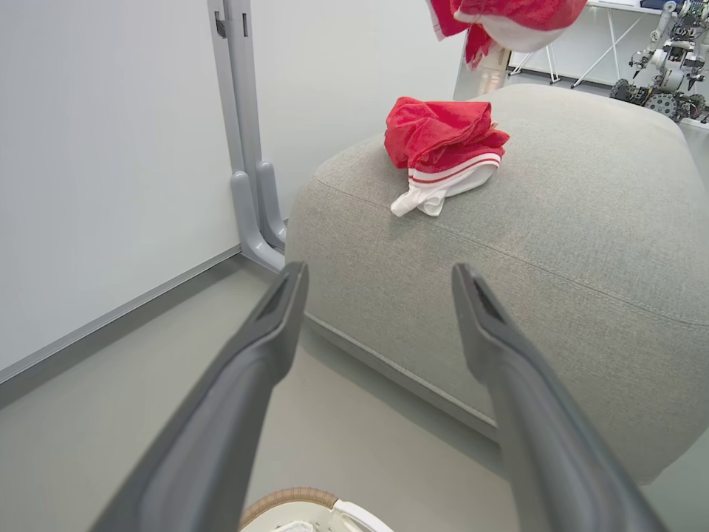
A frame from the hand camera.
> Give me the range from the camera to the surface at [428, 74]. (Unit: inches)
44.4 inches.
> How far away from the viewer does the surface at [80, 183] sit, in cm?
49.1 centimeters.
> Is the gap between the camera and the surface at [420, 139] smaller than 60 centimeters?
Yes.
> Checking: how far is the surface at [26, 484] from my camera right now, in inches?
17.9 inches.
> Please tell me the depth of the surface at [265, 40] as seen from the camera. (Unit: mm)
632 millimeters.
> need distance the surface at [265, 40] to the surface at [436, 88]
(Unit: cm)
75.3 centimeters.
